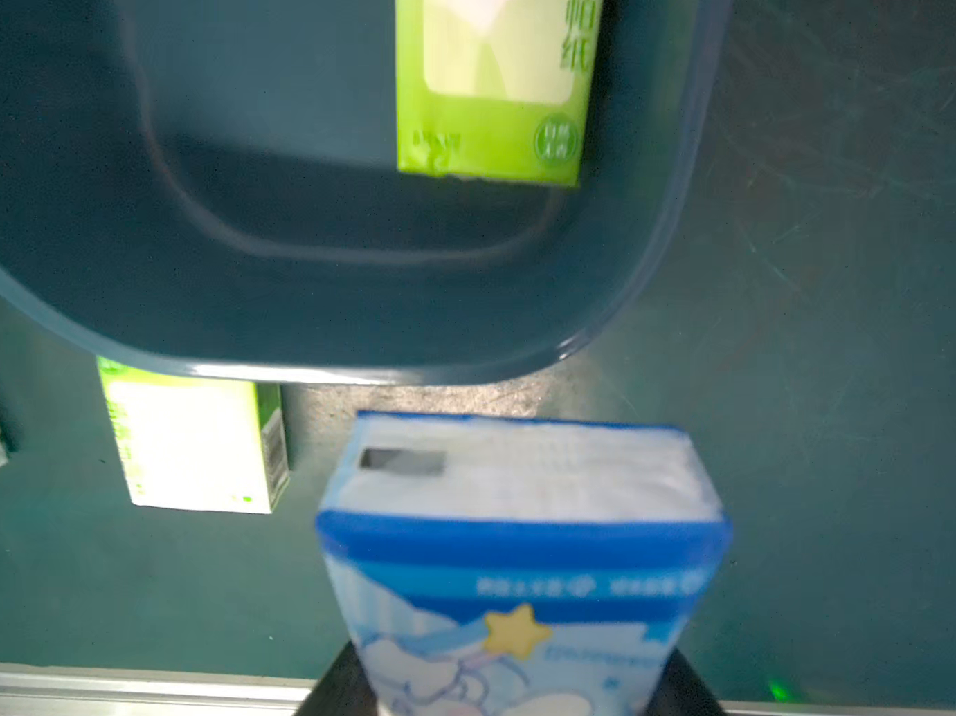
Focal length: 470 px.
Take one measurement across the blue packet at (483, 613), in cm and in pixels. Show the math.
Real span ≈ 4.6 cm
Edge pixels: (341, 608), (686, 621)
Apparent span = sqrt((686 - 341)^2 + (621 - 608)^2) = 345 px
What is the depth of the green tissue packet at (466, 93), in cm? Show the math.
Real span ≈ 5.2 cm
Edge pixels: (397, 93), (588, 93)
Apparent span = 588 - 397 = 191 px
Depth = focal length * real span / apparent span = 470 * 5.2 / 191 = 12.8 cm
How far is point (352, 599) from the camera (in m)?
0.06
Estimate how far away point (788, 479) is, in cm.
22.2
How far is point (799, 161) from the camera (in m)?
0.16
